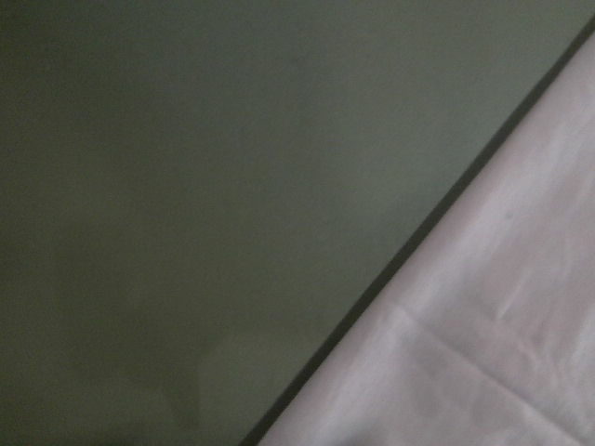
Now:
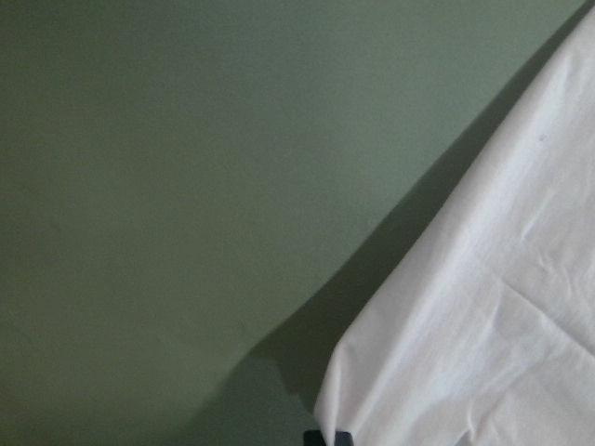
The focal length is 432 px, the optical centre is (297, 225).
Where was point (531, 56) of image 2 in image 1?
[498, 127]
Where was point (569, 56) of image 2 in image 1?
[538, 125]
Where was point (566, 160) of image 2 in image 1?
[542, 236]
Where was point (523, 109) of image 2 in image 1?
[493, 185]
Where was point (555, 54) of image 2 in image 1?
[523, 124]
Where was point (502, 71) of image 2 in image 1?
[468, 145]
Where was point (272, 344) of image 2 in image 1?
out of view
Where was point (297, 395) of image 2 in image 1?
out of view
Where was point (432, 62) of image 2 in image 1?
[392, 142]
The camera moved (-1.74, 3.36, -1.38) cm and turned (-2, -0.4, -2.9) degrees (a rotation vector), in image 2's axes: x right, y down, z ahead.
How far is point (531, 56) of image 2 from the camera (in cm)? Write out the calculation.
Same point in image 1: (498, 127)
Lens distortion: small
With the camera's turn undone = (498, 127) rotated by (2, 0.4, 2.9) degrees = (508, 121)
Shift in y = 121 − 56 = 65 px
Pixels from centre = 121 − 225 = -104 px
Depth = (focal length × move down − pixels from centre × move ahead) ÷ shift = (432 × 3.36 − (-104) × (-1.38)) ÷ 65 = (1451.52 − 143.52) ÷ 65 = 1308 ÷ 65 = 20.1 cm
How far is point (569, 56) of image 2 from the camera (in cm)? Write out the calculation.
Same point in image 1: (538, 125)
Lens distortion: small
With the camera's turn undone = (538, 125) rotated by (2, 0.4, 2.9) degrees = (549, 121)
Shift in y = 121 − 56 = 65 px
Pixels from centre = 121 − 225 = -104 px
Depth = (focal length × move down − pixels from centre × move ahead) ÷ shift = (432 × 3.36 − (-104) × (-1.38)) ÷ 65 = (1451.52 − 143.52) ÷ 65 = 1308 ÷ 65 = 20.1 cm
